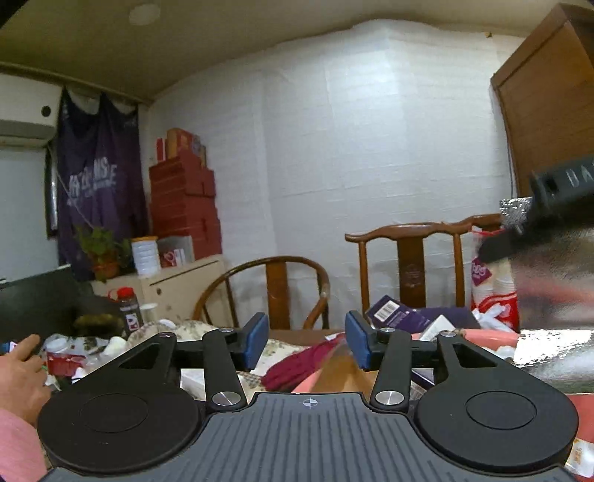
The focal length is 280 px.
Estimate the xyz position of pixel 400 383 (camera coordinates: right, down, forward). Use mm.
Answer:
(24, 35, 65)

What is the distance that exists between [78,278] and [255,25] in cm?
160.3

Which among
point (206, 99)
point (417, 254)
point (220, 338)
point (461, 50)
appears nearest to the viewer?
point (220, 338)

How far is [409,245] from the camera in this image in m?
1.020

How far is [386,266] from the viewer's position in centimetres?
138.7

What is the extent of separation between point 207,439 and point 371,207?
1395 mm

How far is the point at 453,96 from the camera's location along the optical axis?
120.6cm

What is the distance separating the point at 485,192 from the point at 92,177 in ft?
7.236

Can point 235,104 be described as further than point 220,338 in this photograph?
Yes

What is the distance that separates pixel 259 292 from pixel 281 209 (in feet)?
1.588

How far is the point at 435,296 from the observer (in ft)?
4.363

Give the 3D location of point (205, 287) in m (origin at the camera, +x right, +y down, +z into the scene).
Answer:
(-0.524, 0.182, 1.341)

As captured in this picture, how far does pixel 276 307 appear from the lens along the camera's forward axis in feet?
4.735

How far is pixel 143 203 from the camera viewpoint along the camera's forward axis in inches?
57.81

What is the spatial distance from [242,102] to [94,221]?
112.6 centimetres

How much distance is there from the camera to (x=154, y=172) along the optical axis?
1296 millimetres

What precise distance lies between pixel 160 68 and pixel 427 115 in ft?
5.328

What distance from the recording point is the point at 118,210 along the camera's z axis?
4.432 feet

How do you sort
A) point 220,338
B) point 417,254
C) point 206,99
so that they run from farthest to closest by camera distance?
point 206,99, point 417,254, point 220,338

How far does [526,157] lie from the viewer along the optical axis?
1067mm

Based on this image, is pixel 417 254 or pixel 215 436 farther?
pixel 417 254

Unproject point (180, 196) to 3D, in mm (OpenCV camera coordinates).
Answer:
(-648, -280, 1289)

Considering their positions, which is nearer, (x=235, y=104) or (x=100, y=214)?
(x=100, y=214)
